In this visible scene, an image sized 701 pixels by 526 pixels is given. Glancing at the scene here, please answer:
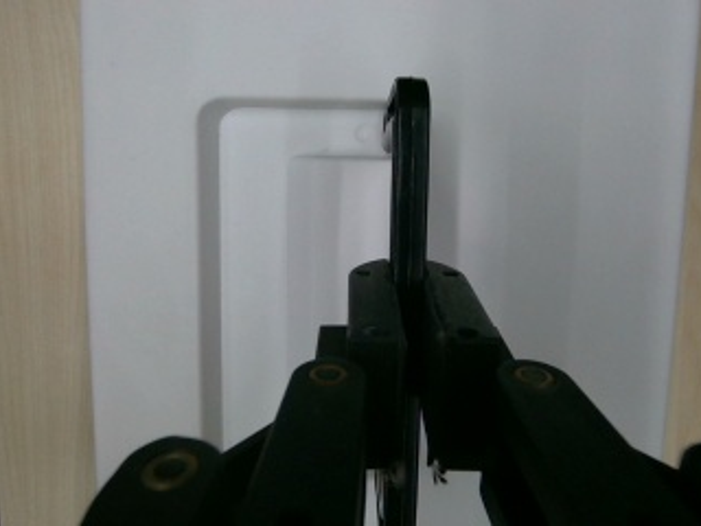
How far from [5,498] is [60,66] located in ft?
0.928

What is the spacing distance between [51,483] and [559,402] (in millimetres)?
363

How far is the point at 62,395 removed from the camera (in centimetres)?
31.3

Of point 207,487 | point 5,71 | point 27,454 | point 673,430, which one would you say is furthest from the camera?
point 673,430

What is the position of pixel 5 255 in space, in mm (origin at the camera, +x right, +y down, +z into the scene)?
(-219, -5, 302)

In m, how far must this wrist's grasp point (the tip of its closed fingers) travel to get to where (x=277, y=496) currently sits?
0.066

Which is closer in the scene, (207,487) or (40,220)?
(207,487)

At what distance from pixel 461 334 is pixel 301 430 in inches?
1.28

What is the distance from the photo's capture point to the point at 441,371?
0.077 m

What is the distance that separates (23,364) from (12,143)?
5.57 inches

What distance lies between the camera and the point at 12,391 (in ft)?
1.016

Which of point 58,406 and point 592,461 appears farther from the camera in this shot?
point 58,406

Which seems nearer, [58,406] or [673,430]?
[58,406]

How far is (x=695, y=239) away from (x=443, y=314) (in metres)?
0.359

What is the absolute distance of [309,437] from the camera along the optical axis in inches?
2.40

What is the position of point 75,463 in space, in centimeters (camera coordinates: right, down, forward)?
(-18.4, 13.4, 31.8)

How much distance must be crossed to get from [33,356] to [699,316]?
1.554ft

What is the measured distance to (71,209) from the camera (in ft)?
0.996

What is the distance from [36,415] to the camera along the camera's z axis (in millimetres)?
312

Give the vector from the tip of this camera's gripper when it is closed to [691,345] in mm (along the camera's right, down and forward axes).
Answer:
(250, 56, 245)

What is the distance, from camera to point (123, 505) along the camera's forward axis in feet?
0.169

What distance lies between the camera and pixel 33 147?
0.298 m

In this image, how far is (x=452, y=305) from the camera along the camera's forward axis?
3.50 inches

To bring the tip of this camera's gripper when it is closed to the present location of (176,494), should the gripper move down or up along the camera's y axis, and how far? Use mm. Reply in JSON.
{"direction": "down", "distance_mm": 19}

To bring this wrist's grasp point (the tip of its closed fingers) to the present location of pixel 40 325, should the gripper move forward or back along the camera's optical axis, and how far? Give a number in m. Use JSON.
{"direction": "forward", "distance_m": 0.196}

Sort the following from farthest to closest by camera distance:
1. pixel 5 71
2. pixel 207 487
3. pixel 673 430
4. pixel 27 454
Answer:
pixel 673 430 > pixel 27 454 > pixel 5 71 > pixel 207 487

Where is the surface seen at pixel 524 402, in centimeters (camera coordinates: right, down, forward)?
(2.5, 2.0, 6.7)
